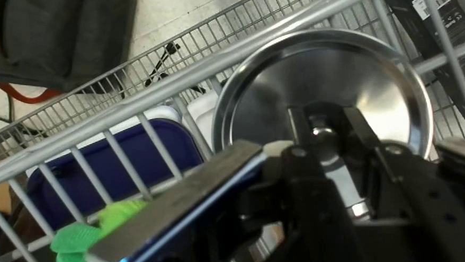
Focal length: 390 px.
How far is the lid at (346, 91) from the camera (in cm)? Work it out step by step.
Actual size ≈ 8.7 cm
Endpoints: (223, 87), (427, 94)
Apparent size = sqrt((427 - 223)^2 + (94 - 87)^2) = 204 px
Distance = focal length * actual size / apparent size = 390 * 8.7 / 204 = 16.6 cm
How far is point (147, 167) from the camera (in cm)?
62.7
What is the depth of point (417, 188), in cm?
10.0
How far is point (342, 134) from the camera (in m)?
0.160
